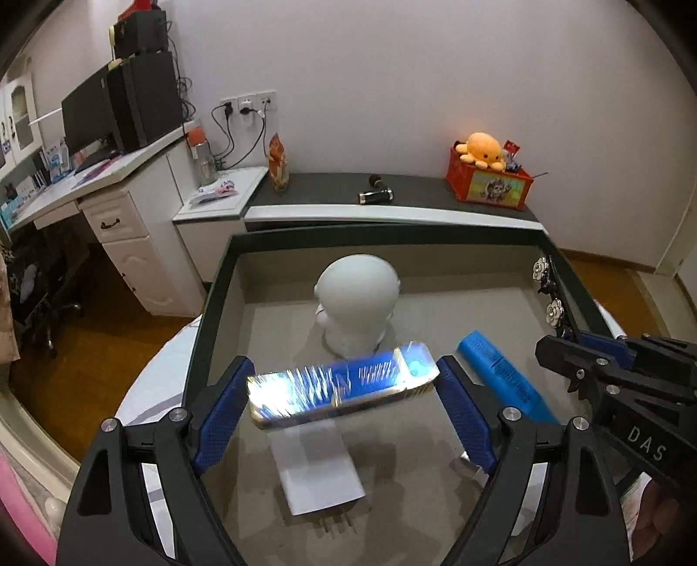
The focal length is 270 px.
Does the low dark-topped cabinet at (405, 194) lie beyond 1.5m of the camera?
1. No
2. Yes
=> 1.
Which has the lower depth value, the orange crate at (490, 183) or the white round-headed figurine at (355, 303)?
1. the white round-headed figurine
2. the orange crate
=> 1.
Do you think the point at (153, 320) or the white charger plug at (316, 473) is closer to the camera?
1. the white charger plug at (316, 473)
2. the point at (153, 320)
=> 1.
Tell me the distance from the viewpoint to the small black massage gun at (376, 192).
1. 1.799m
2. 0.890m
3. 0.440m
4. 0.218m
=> 2.
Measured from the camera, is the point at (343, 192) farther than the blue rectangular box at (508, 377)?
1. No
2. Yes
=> 2.
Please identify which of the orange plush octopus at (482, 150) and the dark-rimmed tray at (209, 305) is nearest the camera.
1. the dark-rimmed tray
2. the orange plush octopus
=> 1.
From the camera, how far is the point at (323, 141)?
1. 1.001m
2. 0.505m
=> 1.
